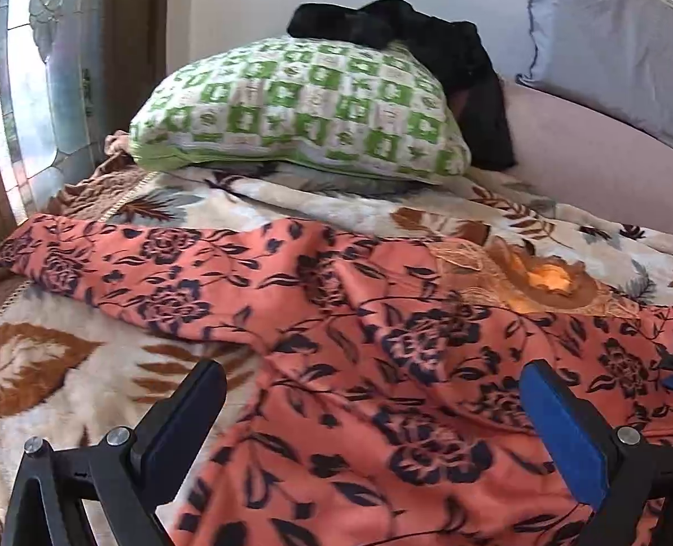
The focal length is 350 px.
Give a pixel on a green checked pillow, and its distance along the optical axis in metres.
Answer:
(304, 112), 0.414 metres

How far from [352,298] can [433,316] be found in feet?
0.229

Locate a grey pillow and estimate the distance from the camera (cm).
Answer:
(632, 50), 40.4 cm

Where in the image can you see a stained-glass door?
[51, 33]

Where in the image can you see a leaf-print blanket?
[62, 382]

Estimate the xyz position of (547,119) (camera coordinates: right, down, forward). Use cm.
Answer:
(36.8, -27.3, 48.5)

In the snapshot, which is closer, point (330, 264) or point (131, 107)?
point (330, 264)

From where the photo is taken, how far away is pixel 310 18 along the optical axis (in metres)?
0.454

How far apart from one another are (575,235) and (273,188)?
456 millimetres

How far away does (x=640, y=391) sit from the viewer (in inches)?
8.59

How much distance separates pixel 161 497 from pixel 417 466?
0.518ft

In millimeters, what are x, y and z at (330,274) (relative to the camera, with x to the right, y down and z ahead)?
(-6, 2, 322)

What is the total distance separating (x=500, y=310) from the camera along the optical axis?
28.0 cm

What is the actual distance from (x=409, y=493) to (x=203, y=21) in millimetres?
1216

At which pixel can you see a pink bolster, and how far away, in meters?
(609, 168), 0.455 meters

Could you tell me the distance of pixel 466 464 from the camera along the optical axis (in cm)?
17.6

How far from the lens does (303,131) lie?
426 mm

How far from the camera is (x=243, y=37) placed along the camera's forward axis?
828 millimetres

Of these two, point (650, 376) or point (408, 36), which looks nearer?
point (650, 376)

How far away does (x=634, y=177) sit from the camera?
0.441 m

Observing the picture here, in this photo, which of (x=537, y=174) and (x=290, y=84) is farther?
(x=537, y=174)

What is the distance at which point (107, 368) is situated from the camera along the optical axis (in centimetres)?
22.4
